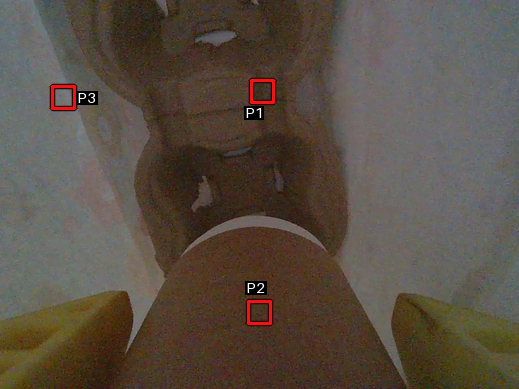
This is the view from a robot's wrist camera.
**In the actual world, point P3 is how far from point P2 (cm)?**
18.1

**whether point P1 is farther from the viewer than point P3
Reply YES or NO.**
NO

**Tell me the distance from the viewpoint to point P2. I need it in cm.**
6.7

